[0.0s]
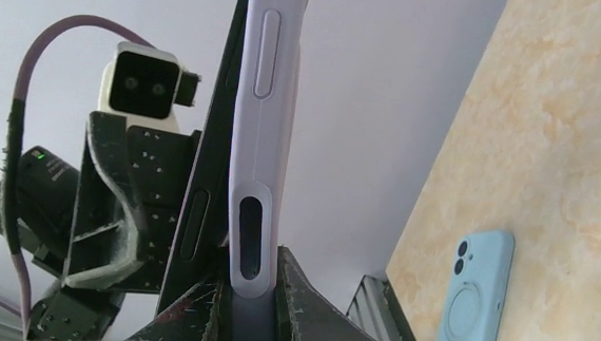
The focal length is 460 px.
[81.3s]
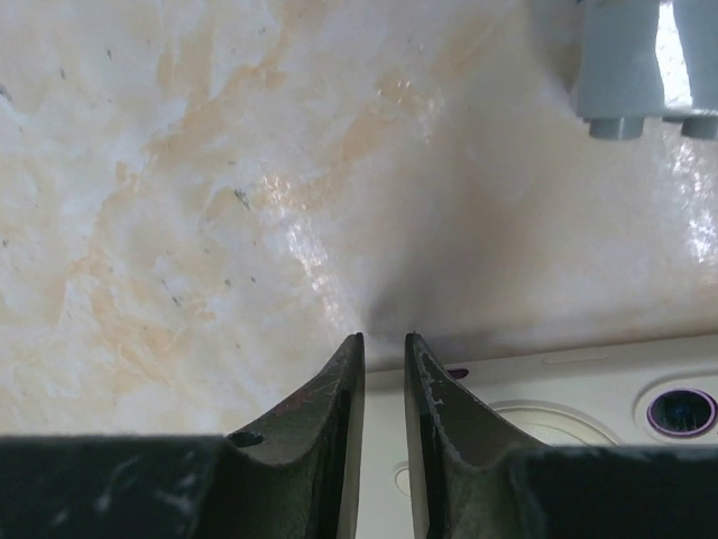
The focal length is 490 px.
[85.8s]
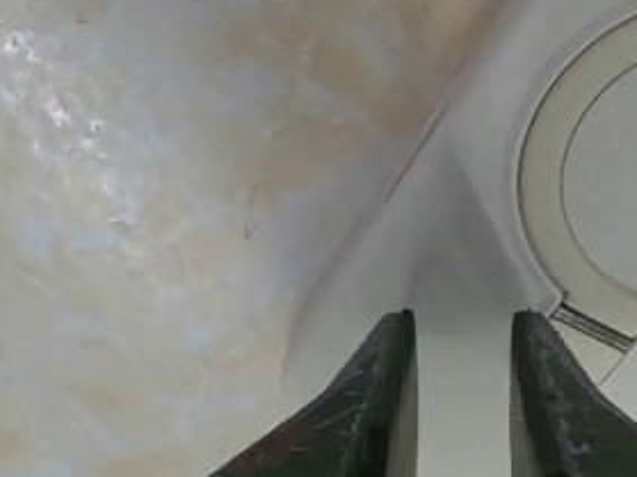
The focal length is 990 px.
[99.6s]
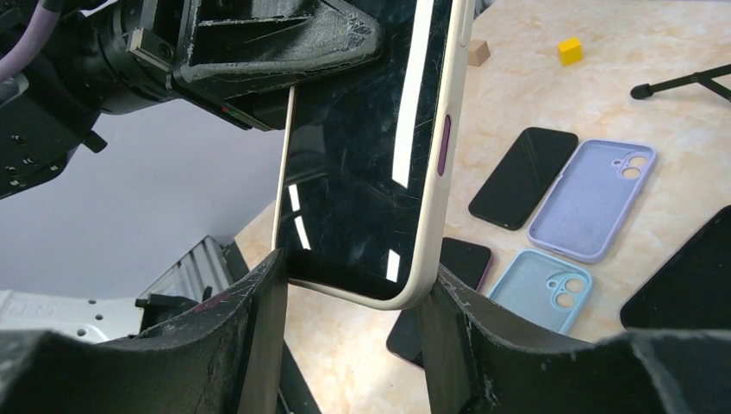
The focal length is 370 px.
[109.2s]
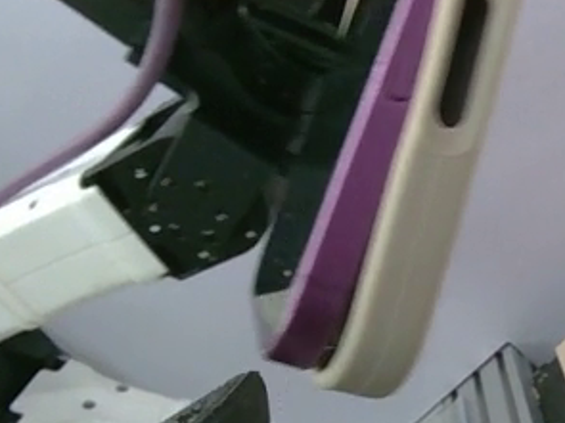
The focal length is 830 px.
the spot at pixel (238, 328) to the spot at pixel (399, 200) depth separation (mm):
674
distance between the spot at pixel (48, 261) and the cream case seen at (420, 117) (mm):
319
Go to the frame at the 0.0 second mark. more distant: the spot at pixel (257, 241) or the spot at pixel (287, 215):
spot at pixel (287, 215)
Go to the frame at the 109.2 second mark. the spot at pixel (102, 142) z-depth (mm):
388
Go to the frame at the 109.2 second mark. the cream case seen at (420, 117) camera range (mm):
106
